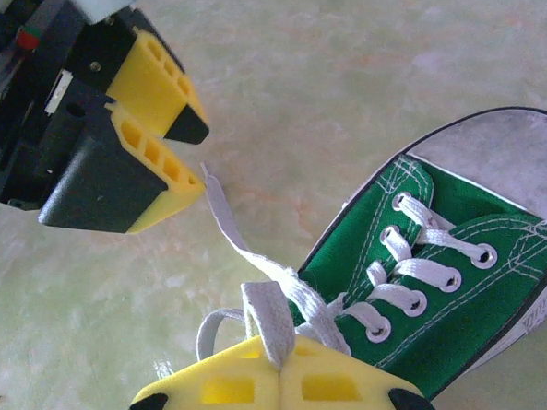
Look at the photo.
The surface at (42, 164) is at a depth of 13 cm.
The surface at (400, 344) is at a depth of 13 cm.
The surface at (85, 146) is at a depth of 12 cm.
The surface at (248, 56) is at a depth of 30 cm.
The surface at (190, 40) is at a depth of 34 cm.
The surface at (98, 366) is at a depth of 21 cm.
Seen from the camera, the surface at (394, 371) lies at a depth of 13 cm.
